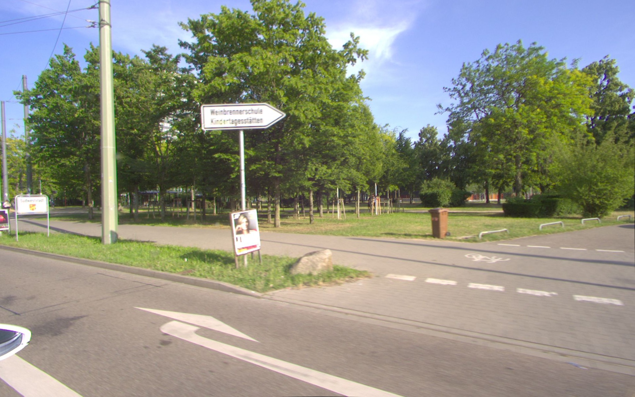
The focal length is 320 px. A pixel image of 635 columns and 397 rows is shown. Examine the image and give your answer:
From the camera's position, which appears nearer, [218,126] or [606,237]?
[218,126]

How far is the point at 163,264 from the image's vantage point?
7.48 meters

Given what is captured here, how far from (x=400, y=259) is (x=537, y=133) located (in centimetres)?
1952

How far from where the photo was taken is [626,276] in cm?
567

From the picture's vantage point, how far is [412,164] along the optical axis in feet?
97.7

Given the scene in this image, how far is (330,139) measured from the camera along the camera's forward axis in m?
13.9

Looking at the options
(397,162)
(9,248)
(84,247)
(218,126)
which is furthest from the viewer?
(397,162)

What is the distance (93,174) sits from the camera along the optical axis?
27.8 meters

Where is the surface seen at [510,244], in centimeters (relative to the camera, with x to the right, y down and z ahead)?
(539, 107, 908)

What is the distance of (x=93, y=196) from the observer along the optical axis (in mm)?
24481

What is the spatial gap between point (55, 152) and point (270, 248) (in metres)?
22.3

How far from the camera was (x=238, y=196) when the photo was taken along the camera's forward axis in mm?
15653

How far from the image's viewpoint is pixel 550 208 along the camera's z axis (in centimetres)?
2091

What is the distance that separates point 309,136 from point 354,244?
20.6 ft

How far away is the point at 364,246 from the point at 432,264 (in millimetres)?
2424

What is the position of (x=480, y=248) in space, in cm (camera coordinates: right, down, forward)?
(422, 110, 844)

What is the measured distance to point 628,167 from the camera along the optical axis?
1788 centimetres

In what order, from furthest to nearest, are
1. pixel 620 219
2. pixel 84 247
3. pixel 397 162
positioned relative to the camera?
1. pixel 397 162
2. pixel 620 219
3. pixel 84 247

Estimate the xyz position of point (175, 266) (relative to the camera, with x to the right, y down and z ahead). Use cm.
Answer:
(-324, 134, 739)

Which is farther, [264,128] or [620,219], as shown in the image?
[620,219]

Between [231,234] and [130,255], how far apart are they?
4.17 meters

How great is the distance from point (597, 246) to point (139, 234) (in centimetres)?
1541
